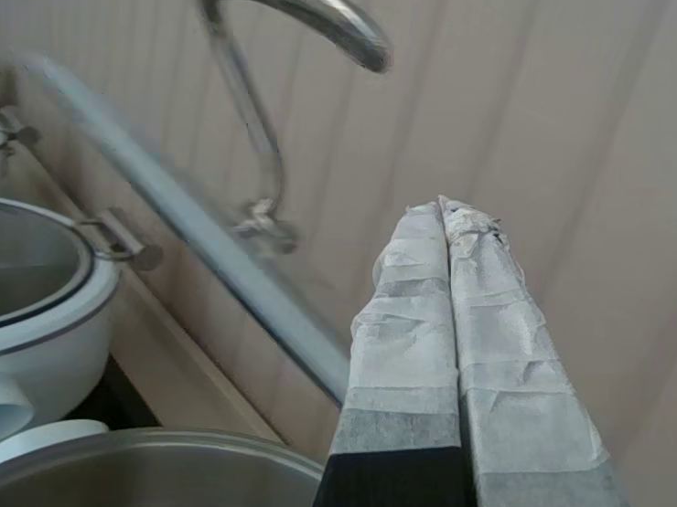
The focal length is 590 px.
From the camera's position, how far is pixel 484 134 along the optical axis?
1.202ft

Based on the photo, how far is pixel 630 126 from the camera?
295 mm

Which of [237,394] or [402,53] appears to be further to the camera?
[237,394]

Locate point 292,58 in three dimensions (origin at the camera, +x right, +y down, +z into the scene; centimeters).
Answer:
(-4.0, -16.9, 51.1)

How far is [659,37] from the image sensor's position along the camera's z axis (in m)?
0.280

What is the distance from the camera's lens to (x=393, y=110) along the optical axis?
425mm

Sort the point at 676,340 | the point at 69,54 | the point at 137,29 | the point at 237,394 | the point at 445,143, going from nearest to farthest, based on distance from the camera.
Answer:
the point at 676,340 → the point at 445,143 → the point at 237,394 → the point at 137,29 → the point at 69,54

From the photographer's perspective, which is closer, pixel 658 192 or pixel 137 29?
pixel 658 192

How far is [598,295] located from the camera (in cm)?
31.6

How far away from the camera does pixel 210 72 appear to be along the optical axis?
0.619 meters

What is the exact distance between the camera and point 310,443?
21.45 inches

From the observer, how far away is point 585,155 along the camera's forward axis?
315 millimetres

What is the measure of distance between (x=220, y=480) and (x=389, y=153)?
262mm

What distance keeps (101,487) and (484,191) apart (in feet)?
1.035

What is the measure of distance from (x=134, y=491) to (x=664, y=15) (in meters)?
0.432

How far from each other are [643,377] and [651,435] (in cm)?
3.1

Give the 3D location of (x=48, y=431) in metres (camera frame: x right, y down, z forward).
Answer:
(-0.196, 0.121, 0.414)

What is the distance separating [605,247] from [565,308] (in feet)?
0.144

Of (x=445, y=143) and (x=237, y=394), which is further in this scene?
(x=237, y=394)

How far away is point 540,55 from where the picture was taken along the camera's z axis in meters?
0.332

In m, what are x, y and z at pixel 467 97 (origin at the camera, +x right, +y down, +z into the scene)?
(0.084, -0.102, 0.373)

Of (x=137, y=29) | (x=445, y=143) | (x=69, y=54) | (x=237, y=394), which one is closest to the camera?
(x=445, y=143)
